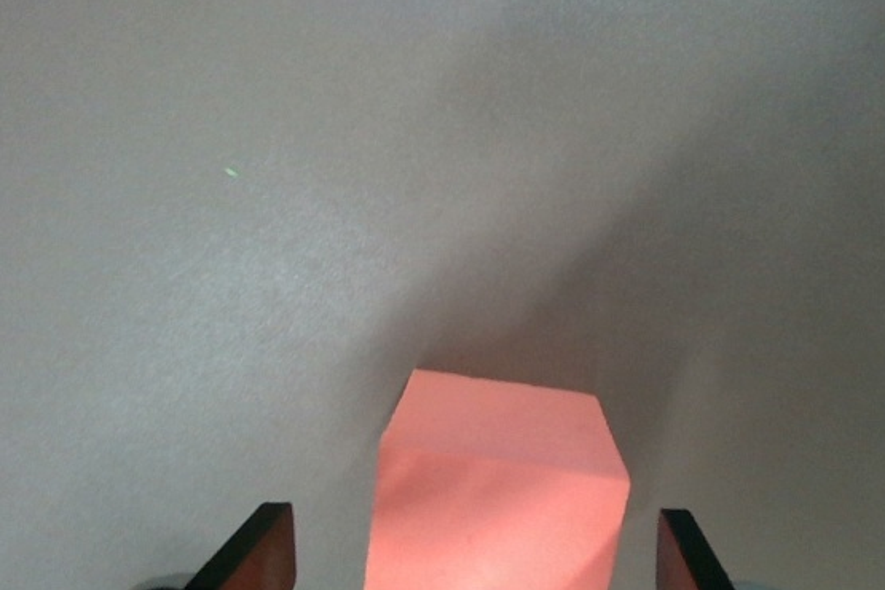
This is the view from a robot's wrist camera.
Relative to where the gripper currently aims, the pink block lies 1 cm to the right and 2 cm up.
